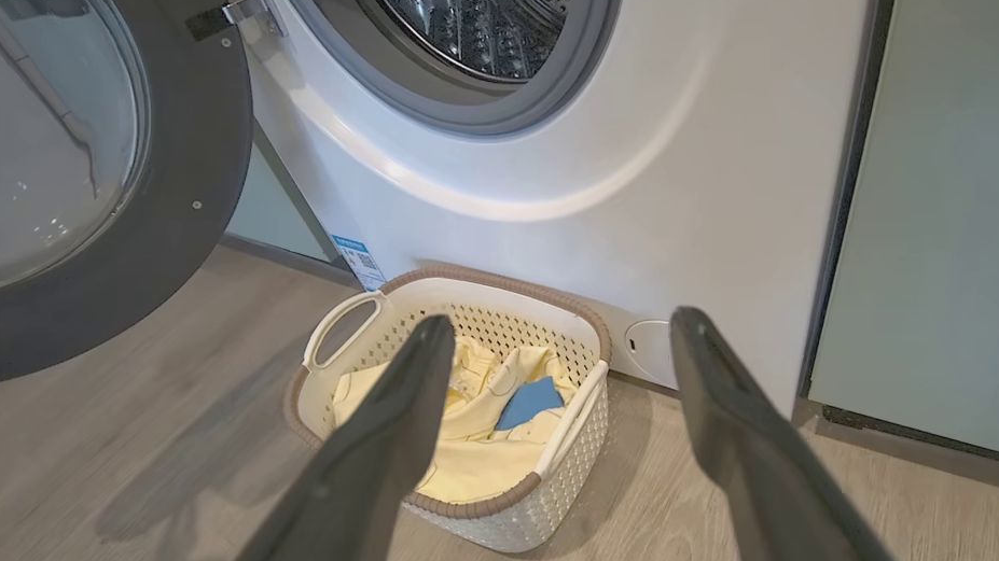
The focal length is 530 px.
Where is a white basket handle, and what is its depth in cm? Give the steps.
Location: (309, 355)
Edges: (303, 365), (378, 290)
Span in pixels = √((378 - 303)² + (365 - 290)²) = 106 px
Actual span ≈ 10.5 cm
Depth = focal length × actual span / span in pixels = 530 × 10.5 / 106 = 52.5 cm
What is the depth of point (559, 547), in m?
0.483
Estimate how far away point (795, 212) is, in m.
0.336
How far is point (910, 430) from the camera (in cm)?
44.0
